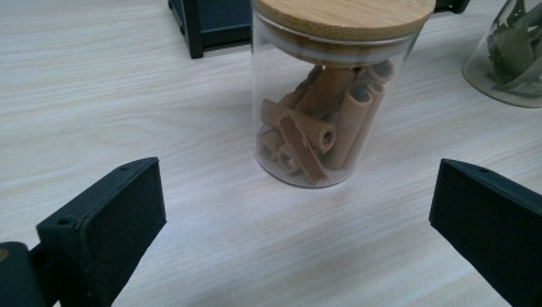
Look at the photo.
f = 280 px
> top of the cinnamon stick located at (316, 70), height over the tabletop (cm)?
7.3
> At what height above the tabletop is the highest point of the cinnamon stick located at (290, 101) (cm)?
6.1
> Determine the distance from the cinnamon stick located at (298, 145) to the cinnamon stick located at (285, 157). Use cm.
1.2
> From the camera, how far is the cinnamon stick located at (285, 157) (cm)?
13.8
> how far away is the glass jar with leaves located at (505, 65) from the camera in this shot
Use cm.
19.4
